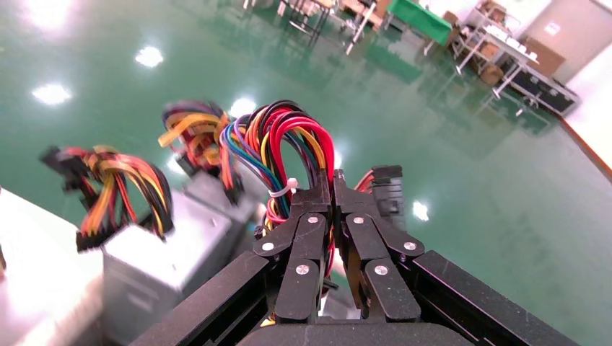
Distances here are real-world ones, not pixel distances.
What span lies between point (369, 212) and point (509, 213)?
10.372 feet

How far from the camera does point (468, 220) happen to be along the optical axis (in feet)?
7.909

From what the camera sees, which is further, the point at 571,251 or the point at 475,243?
the point at 571,251

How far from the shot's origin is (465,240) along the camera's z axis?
222.0 centimetres

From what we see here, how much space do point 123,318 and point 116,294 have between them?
3.6cm

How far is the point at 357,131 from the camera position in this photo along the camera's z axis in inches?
104.60

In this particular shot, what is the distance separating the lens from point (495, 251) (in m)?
2.271

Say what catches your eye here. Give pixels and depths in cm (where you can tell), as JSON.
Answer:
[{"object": "grey boxes", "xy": [159, 251], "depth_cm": 24.4}, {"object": "green floor", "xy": [469, 130]}]

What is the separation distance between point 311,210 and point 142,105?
2009 mm

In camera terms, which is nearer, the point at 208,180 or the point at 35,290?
the point at 208,180

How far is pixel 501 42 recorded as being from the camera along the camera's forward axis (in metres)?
4.708

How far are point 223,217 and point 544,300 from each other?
259.6 centimetres

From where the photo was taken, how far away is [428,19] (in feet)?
14.630

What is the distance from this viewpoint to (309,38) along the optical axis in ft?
11.859

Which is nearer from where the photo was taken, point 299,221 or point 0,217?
point 299,221

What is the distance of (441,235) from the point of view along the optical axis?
2.156 m

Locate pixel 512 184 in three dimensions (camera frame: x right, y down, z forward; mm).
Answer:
(2079, 78, 3175)

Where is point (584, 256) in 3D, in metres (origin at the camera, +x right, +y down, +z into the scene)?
(2.441, 0.705, 2.750)
